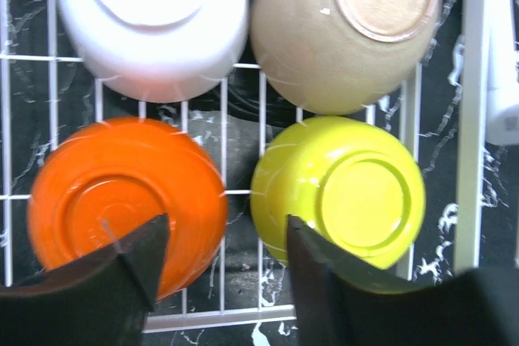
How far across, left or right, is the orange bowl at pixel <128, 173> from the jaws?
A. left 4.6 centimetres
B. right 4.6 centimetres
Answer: A.
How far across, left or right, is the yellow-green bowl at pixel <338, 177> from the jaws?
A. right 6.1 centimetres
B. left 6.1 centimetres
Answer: A.
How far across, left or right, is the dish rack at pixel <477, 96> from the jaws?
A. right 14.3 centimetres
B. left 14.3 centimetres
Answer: A.
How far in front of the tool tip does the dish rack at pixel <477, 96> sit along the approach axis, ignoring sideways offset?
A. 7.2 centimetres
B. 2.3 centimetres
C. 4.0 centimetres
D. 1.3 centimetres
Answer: A.
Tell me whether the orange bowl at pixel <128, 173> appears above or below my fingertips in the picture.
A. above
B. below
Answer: A.
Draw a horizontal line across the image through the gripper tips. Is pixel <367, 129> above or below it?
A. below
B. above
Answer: B.
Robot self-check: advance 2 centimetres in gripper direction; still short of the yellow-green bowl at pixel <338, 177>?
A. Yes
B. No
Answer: A.
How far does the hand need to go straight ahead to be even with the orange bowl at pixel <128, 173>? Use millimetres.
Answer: 23 millimetres
